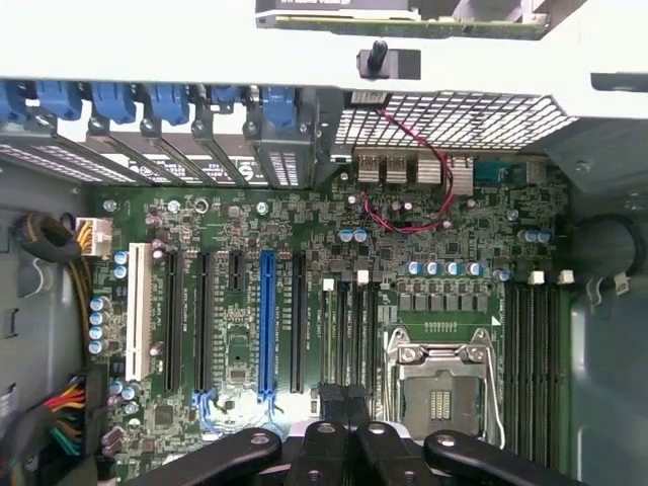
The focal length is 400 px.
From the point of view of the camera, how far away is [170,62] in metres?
0.116

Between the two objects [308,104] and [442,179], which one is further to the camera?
[442,179]

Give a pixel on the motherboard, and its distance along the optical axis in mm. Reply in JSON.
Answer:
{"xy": [303, 244], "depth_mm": 269}

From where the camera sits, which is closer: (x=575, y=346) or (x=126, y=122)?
(x=126, y=122)

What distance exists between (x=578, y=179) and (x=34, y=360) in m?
0.320

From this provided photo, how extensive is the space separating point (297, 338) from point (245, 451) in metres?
0.178

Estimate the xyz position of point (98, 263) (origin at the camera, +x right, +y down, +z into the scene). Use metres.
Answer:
(-0.149, 0.011, 0.262)

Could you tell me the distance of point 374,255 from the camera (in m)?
0.270

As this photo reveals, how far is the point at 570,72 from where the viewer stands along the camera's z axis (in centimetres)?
13.6

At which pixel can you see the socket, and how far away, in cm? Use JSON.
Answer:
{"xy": [436, 380], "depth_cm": 26.6}

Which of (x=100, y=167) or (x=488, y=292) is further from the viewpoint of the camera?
(x=488, y=292)

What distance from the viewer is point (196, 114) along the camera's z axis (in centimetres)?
15.8

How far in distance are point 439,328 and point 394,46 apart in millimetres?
198

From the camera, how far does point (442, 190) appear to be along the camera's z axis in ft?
0.816

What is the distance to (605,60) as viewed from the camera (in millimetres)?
140

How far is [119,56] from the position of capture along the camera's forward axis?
0.115m

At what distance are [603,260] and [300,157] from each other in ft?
0.664

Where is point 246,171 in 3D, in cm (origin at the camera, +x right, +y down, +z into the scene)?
(-4.3, -4.3, 22.4)

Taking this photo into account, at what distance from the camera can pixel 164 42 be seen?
0.115 meters
